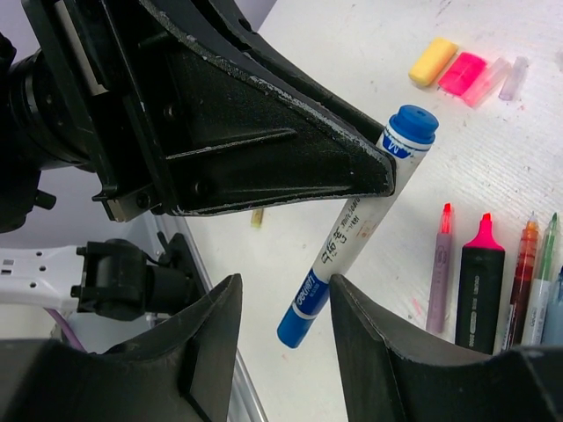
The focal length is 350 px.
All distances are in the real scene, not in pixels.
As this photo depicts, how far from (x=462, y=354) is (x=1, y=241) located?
31.79 inches

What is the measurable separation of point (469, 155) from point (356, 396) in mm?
239

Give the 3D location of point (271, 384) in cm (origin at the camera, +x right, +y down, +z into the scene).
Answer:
(-1.8, 17.5, 35.7)

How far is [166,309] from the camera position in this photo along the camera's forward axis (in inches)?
17.93

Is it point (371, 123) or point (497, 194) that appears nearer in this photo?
point (371, 123)

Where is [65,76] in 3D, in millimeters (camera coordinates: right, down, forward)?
(-74, -46, 113)

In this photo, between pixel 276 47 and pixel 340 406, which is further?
pixel 276 47

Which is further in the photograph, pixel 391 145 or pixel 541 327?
pixel 541 327

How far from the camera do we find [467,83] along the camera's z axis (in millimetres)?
286

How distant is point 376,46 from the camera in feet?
1.232

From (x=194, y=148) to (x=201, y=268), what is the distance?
38.8 centimetres

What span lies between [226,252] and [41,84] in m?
0.345

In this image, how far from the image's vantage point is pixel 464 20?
30.9cm

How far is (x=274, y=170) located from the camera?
123mm

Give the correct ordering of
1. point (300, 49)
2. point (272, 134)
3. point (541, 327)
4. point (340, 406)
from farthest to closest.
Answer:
1. point (300, 49)
2. point (340, 406)
3. point (541, 327)
4. point (272, 134)

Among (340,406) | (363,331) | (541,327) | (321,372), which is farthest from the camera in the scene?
(321,372)

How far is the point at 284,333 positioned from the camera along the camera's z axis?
0.580ft

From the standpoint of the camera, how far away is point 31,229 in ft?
2.112

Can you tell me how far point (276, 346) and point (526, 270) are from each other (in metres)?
0.242

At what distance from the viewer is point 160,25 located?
0.111 meters

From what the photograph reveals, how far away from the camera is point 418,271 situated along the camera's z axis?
282 millimetres

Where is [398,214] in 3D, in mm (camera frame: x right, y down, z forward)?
(97, -1, 307)

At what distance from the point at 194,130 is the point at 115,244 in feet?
1.098
